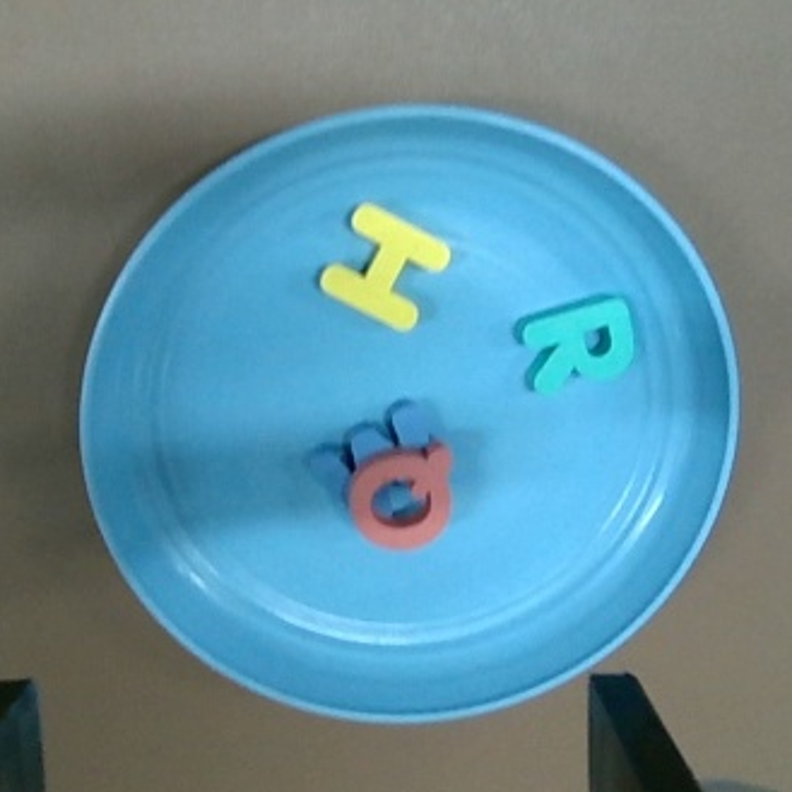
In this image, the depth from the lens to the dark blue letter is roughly 12 inches.
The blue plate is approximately 8 inches in width.
